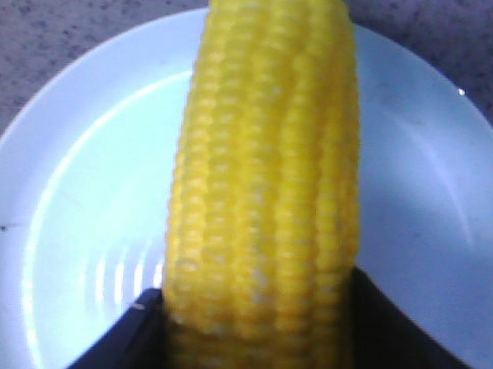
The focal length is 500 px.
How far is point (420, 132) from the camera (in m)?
0.156
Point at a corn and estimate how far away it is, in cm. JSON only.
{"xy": [263, 231], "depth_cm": 9.4}
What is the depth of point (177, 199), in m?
0.103
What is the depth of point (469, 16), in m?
0.170
